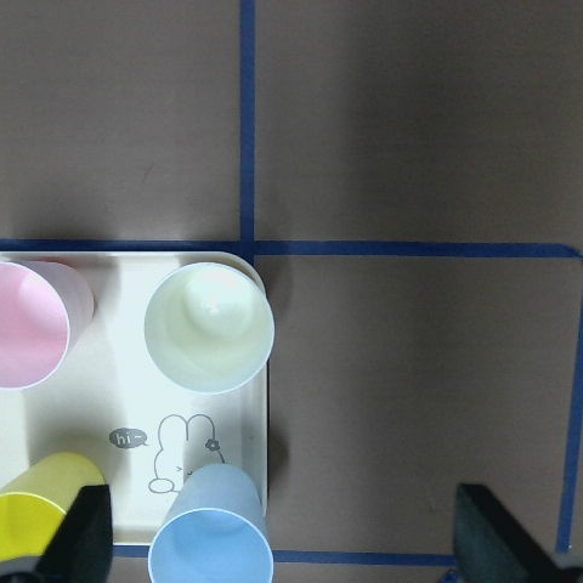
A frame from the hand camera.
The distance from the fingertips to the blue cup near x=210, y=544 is 28.5 cm.
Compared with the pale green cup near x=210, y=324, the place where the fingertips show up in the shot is lower.
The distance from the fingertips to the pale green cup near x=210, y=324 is 25.2 cm.
